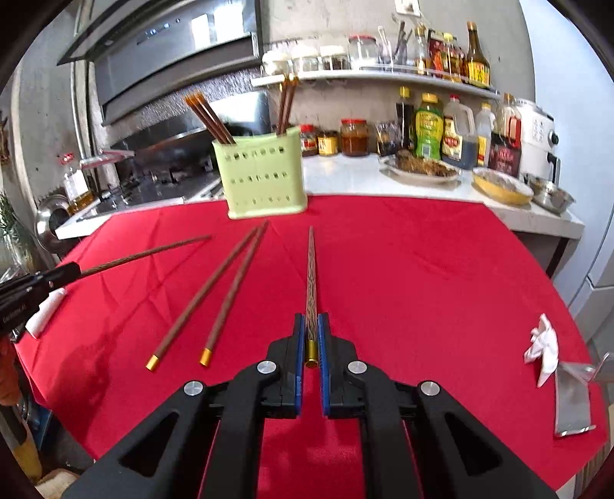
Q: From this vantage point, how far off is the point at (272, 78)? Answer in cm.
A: 54.8 cm
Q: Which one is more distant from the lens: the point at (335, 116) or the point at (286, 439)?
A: the point at (335, 116)
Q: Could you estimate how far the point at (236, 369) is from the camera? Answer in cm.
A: 17.4 cm
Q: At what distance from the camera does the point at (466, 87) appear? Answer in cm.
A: 45.1 cm
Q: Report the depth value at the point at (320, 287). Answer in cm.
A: 24.7 cm
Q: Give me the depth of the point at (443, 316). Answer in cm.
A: 19.7 cm
